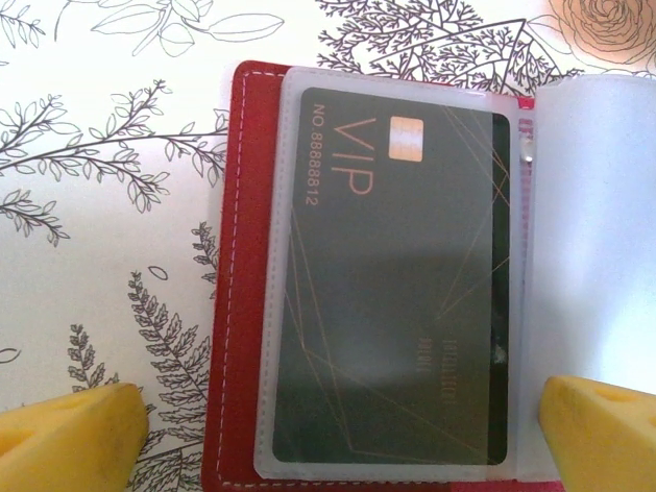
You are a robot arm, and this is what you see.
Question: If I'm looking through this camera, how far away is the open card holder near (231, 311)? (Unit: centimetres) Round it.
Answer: 10 cm.

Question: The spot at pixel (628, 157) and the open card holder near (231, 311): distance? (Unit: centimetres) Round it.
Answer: 11 cm.

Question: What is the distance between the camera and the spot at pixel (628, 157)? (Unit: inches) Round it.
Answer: 4 in.

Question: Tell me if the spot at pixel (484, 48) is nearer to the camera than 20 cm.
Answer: Yes.

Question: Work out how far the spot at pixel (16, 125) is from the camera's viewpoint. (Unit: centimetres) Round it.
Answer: 10 cm.

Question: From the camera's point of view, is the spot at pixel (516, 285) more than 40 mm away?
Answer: Yes.

